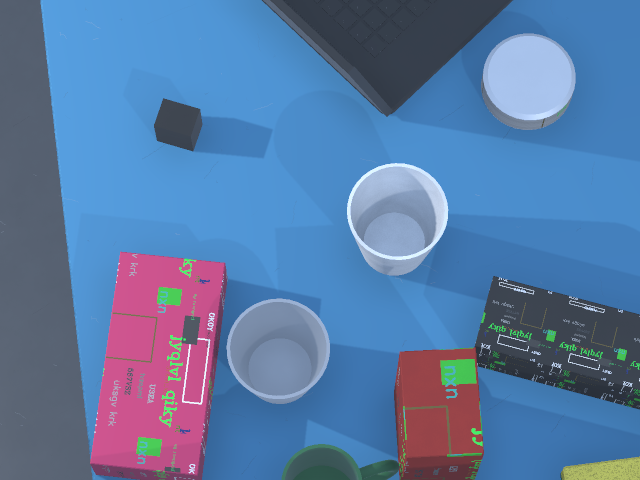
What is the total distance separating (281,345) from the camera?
201.5 centimetres

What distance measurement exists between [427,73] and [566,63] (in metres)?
0.128

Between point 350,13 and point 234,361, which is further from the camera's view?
point 350,13

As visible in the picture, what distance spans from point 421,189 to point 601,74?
0.752ft

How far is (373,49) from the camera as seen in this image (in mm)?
2087

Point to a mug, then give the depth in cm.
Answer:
(334, 466), 197.8 cm

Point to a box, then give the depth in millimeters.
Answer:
(438, 415), 1840 millimeters

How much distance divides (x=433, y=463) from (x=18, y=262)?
1153 mm

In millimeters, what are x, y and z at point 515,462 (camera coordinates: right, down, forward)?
(173, 197, 1989)

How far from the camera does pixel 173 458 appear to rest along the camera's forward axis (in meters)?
1.936

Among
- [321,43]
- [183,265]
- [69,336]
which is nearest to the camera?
[321,43]

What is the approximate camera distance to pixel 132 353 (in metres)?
1.963

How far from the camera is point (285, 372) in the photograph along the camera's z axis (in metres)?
2.008

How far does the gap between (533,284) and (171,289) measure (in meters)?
0.329

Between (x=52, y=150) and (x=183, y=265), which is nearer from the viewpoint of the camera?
(x=183, y=265)

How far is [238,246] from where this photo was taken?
204.6cm

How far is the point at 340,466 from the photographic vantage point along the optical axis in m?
1.964

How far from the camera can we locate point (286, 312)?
6.451ft

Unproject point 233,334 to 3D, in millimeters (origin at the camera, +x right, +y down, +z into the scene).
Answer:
(-75, 82, 1942)
